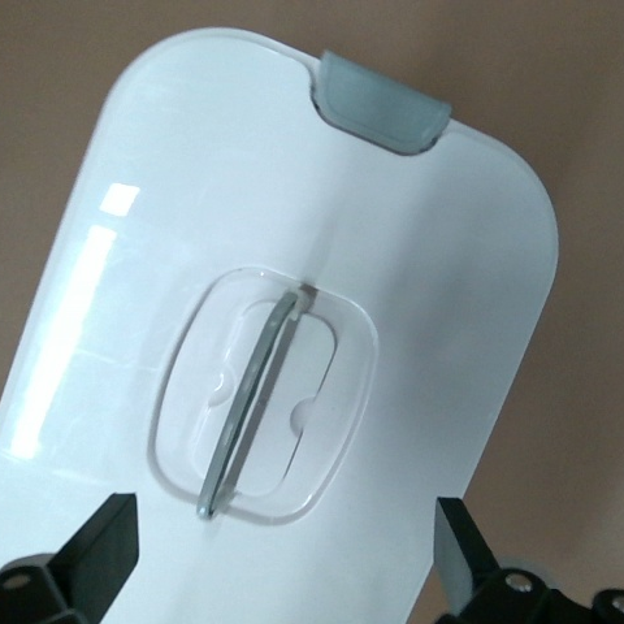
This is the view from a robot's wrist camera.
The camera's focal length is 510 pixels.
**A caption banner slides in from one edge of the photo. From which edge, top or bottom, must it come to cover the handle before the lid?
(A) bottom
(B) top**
A

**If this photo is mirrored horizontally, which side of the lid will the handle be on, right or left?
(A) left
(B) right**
B

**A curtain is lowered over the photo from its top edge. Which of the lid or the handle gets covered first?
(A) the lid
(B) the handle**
A

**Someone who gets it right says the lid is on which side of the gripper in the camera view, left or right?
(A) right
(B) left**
A

